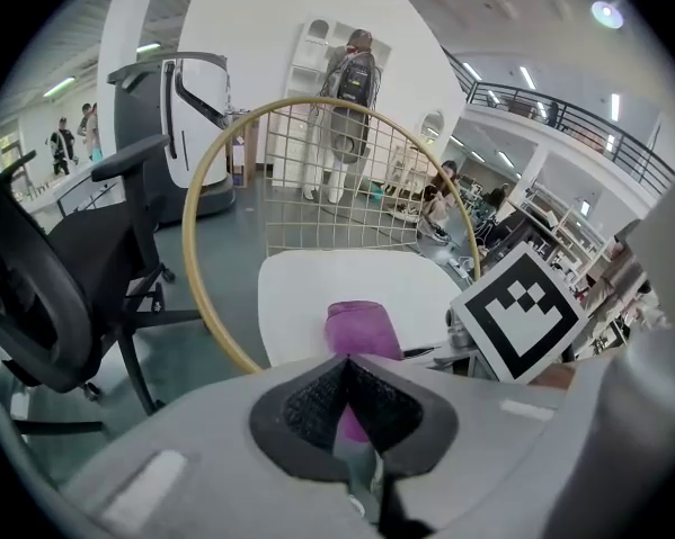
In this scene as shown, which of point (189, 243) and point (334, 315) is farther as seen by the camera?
point (334, 315)

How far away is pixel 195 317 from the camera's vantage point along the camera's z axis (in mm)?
485

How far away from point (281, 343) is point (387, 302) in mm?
191

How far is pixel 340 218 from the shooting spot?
4.676 ft

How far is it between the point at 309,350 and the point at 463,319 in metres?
0.158

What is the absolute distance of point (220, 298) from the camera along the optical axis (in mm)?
638

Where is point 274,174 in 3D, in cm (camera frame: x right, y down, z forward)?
(-62.2, -93.0, 149.7)

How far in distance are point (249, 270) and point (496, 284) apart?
883 mm

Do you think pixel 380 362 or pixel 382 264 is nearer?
pixel 380 362

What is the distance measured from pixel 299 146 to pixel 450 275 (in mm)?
1764

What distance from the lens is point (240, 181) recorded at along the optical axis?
4.463ft

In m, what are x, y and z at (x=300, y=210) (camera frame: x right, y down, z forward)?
(-0.305, -0.480, 1.336)

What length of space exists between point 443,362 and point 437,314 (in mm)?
219

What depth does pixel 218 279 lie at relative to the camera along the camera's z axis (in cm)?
69.7

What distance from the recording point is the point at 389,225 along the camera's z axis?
1.587 m

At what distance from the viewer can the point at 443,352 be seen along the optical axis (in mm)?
96

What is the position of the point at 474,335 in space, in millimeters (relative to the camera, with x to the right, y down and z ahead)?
(74, 36, 72)

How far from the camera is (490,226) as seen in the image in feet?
6.014

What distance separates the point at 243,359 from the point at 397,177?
2.765 metres

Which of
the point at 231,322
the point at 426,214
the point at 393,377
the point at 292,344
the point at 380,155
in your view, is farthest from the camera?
the point at 380,155

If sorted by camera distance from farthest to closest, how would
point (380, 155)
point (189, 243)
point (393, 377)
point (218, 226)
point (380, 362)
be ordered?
1. point (380, 155)
2. point (218, 226)
3. point (189, 243)
4. point (380, 362)
5. point (393, 377)

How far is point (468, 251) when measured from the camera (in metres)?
1.746
